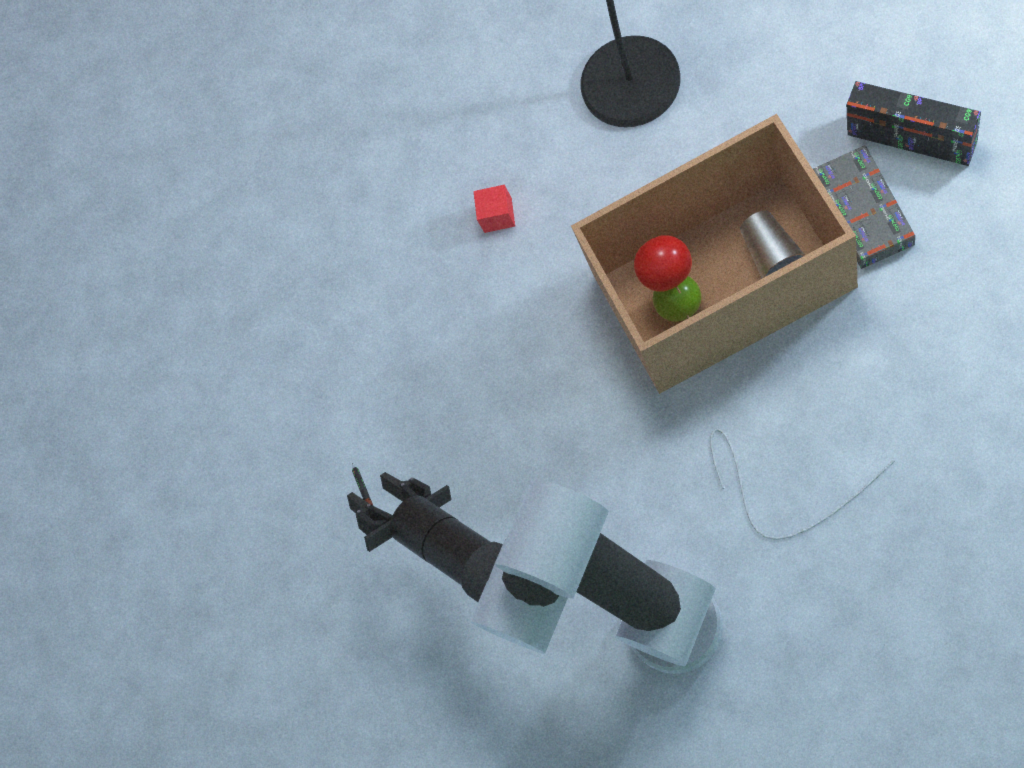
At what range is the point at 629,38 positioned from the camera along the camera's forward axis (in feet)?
7.261

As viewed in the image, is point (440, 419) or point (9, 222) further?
point (9, 222)

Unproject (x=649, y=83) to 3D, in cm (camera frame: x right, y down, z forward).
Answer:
(19.7, -43.0, 218.2)

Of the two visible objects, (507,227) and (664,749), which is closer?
(664,749)

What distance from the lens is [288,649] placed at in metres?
2.053

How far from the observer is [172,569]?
2128 mm

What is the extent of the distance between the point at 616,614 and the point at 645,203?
1.813 feet

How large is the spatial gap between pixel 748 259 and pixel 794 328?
4.66 inches

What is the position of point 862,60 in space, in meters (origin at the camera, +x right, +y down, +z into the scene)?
(0.492, -0.454, 2.138)

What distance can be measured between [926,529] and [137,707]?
107.4cm

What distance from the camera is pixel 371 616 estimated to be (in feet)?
6.697

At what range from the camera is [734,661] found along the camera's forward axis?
6.283 ft

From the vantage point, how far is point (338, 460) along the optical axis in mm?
2124

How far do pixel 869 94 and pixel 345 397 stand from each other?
82.7cm

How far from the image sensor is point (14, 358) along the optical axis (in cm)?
229.7

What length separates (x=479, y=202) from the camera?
215.1 cm

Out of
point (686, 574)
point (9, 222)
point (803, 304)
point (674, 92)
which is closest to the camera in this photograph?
point (686, 574)

